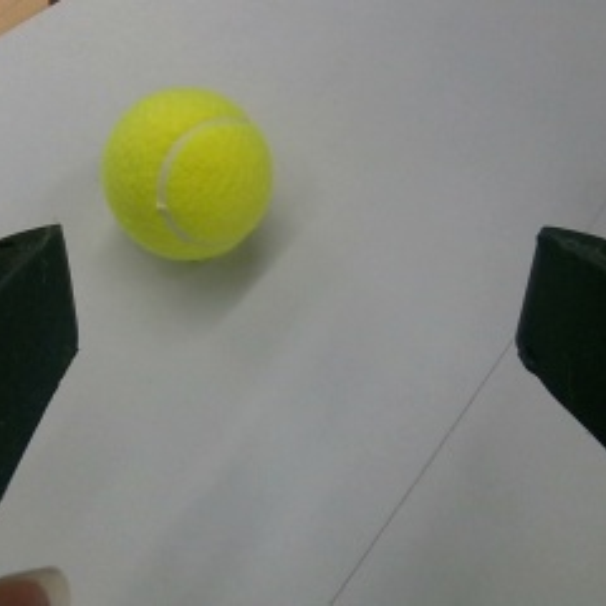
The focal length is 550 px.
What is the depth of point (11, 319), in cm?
8.0
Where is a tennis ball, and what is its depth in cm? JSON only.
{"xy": [185, 157], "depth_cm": 18.8}
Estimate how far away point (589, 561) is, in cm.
19.6
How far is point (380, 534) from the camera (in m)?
0.195
